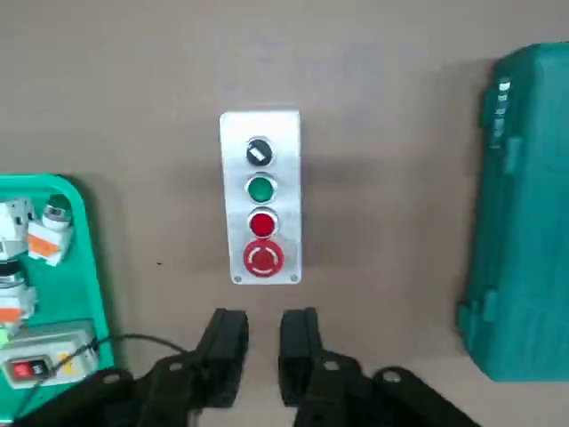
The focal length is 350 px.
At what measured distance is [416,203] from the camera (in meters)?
0.391

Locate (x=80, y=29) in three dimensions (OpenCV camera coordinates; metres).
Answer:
(-0.211, -0.191, 0.348)

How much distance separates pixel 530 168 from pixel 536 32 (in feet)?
0.479

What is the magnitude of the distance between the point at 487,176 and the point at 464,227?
67mm

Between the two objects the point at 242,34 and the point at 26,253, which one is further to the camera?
the point at 26,253

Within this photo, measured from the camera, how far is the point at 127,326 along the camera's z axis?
44.8cm

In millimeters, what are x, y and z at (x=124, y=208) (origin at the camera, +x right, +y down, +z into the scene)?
(-191, -10, 402)

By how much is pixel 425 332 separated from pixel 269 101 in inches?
13.45

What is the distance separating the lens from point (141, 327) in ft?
1.471

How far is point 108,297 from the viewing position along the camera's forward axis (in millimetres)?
437

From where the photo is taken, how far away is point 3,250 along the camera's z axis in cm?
38.1

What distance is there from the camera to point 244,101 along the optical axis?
36.5 cm

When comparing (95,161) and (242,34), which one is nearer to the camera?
(242,34)

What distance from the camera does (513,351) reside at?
0.358m

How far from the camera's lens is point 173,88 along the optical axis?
1.189ft

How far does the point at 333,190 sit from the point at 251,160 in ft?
0.402

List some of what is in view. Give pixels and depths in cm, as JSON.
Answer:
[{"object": "red stop button", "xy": [263, 258], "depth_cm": 32.5}]

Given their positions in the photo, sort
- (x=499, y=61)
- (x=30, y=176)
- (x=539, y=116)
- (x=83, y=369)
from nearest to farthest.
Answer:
(x=539, y=116), (x=499, y=61), (x=30, y=176), (x=83, y=369)
